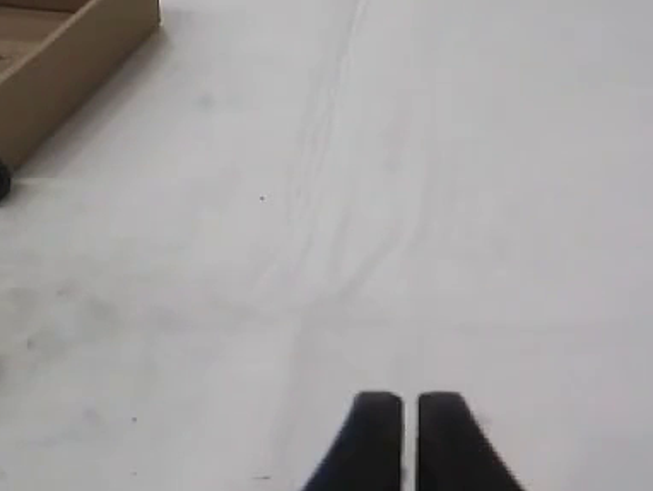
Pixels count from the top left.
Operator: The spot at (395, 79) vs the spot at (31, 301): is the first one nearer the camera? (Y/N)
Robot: N
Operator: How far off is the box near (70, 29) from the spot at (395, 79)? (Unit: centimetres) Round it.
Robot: 16
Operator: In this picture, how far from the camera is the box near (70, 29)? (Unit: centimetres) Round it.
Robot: 41
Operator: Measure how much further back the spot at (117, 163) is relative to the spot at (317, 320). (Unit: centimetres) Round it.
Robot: 8
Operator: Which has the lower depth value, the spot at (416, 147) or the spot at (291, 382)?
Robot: spot at (291, 382)
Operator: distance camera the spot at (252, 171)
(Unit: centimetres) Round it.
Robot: 38
